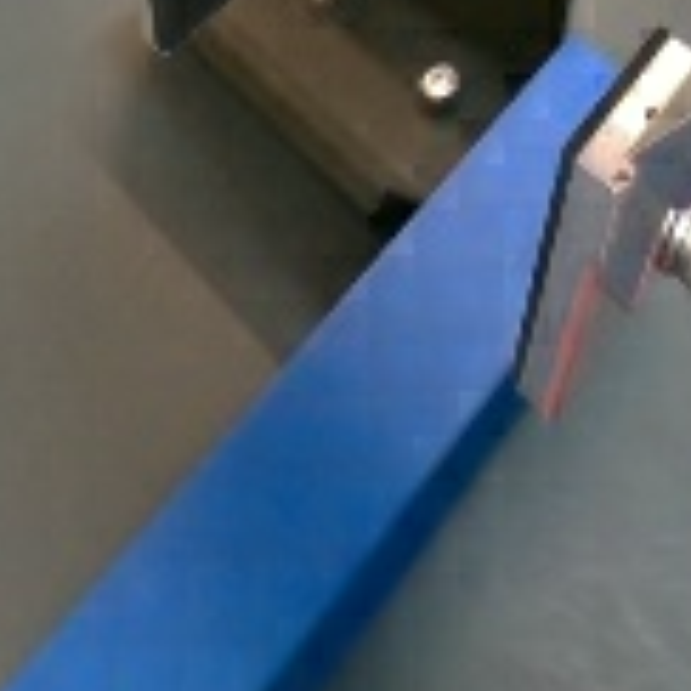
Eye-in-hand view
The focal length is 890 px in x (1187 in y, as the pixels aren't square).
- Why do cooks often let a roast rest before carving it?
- Resting helps the meat keep more of its juices when it is cut.
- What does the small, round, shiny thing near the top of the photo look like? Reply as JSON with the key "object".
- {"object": "screw or bolt head"}
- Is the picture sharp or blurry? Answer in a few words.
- Blurry and low resolution
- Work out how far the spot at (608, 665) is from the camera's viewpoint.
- Roughly 20.9 centimeters.
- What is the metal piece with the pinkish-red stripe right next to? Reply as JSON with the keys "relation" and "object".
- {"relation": "next to", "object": "long blue bar"}
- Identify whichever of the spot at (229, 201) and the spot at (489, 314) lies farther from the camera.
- The spot at (229, 201), I'd say.
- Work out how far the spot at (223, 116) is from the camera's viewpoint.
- Estimated at 27.7 centimeters.
